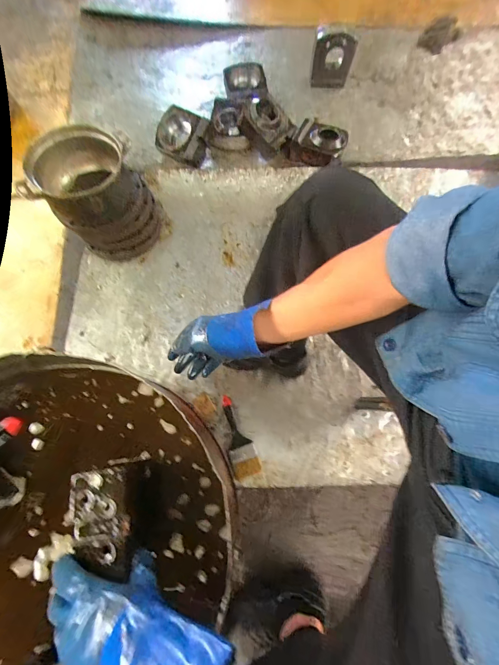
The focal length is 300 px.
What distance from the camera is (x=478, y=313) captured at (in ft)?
0.96

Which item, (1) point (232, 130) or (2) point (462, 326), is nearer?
(2) point (462, 326)

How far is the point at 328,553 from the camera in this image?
28.32 inches

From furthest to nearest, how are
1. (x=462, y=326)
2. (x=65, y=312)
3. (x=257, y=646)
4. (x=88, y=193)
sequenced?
(x=65, y=312) → (x=88, y=193) → (x=257, y=646) → (x=462, y=326)

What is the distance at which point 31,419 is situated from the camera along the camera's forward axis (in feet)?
1.72

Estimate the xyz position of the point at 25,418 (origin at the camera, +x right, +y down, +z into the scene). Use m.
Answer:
(-0.389, 0.149, 0.524)

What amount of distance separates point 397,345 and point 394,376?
0.04m

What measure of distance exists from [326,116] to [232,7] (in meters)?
0.89

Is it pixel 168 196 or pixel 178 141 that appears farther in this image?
pixel 178 141

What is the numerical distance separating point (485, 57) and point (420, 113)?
27.12 inches

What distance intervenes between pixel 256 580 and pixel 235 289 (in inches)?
30.20

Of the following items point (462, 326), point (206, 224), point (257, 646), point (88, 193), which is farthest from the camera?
point (206, 224)

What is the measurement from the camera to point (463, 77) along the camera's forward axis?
1570mm

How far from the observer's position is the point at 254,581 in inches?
26.73

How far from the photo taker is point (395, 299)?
353mm

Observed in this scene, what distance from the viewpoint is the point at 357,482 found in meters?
0.76

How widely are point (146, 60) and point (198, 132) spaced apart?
728 mm

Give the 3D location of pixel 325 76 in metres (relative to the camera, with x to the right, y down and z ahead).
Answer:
(0.379, -1.266, 1.495)

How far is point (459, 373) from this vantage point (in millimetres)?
275

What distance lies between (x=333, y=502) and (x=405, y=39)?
2386 millimetres

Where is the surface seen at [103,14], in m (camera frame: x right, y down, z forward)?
(-0.770, -1.671, 1.587)

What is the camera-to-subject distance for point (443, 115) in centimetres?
140.6

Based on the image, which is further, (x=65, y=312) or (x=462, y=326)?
(x=65, y=312)
